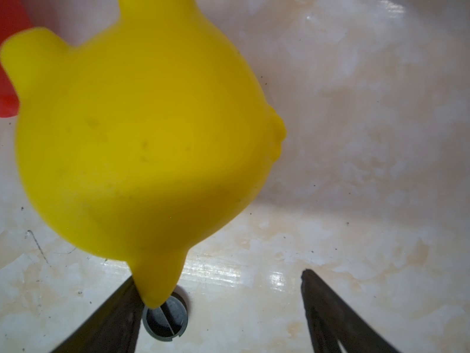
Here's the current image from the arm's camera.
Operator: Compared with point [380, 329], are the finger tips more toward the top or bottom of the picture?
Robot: top
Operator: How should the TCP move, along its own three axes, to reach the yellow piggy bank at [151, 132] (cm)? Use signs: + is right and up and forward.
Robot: -2.2, +7.0, -0.3
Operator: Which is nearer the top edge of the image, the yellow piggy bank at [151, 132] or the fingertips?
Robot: the yellow piggy bank at [151, 132]
